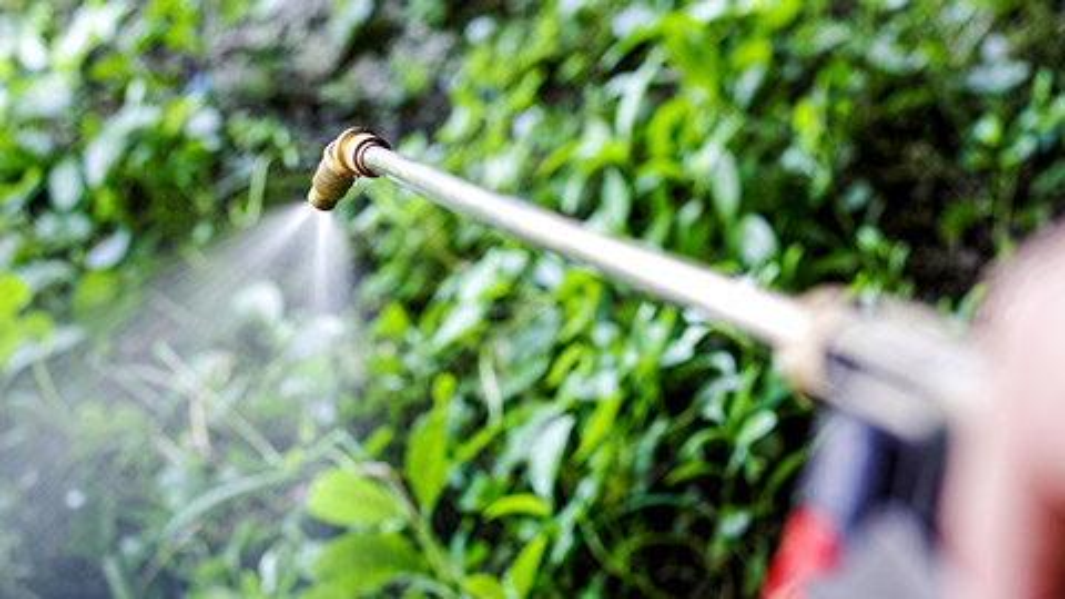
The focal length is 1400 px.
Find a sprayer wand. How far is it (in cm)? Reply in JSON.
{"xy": [795, 327], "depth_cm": 72.3}
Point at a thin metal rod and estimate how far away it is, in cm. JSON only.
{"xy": [606, 254], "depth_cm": 80.8}
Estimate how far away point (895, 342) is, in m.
0.686
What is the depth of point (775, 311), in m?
0.735
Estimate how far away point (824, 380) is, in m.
0.714
